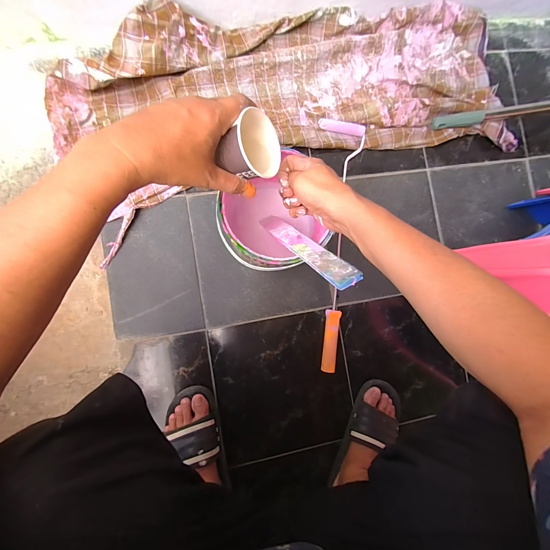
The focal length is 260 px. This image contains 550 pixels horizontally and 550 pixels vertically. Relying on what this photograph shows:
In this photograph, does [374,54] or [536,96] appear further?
[536,96]

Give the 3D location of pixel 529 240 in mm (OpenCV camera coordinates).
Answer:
(425, -58, 429)

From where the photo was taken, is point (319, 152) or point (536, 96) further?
point (536, 96)

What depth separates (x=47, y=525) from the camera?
170 millimetres

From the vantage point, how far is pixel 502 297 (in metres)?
0.209

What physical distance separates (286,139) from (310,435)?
657mm

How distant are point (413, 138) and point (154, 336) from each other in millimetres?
772

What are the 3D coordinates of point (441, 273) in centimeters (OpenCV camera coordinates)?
(15.1, -0.1, 23.3)

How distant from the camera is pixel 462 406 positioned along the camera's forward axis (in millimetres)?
273

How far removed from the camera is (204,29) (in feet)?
1.745

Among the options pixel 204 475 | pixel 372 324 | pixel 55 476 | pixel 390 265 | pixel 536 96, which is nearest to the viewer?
pixel 55 476

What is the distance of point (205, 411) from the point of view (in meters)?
0.518

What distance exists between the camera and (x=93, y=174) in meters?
0.196

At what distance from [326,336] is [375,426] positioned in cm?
21.1

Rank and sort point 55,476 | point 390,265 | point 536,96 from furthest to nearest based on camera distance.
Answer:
point 536,96
point 390,265
point 55,476

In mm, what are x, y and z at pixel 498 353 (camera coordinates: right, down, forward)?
(176, 62, 202)

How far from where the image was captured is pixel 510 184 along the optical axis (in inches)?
26.55

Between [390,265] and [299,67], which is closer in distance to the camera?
[390,265]

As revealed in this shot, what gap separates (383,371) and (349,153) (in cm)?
52.3

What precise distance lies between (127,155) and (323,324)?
494mm

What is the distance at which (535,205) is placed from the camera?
2.072 ft

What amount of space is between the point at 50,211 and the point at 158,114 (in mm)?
116

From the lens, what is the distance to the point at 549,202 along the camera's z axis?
1.942 ft
